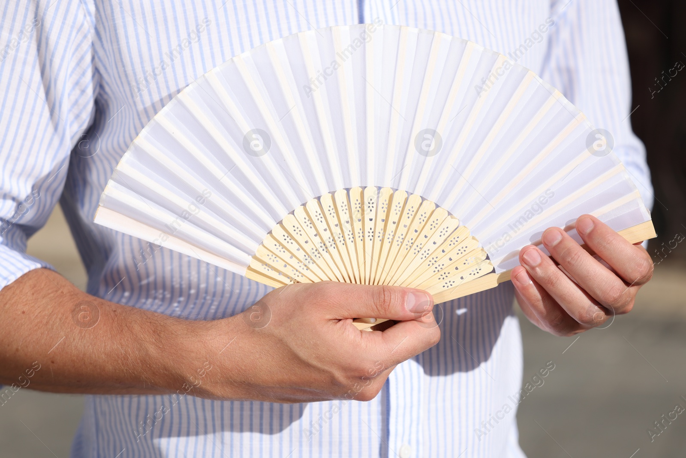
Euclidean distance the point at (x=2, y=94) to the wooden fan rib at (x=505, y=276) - 39 cm
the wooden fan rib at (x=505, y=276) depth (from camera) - 50 cm
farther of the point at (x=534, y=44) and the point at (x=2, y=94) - the point at (x=534, y=44)
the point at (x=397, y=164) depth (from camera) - 49 cm
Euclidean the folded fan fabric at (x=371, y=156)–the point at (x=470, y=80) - 9 cm
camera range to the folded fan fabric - 48 cm
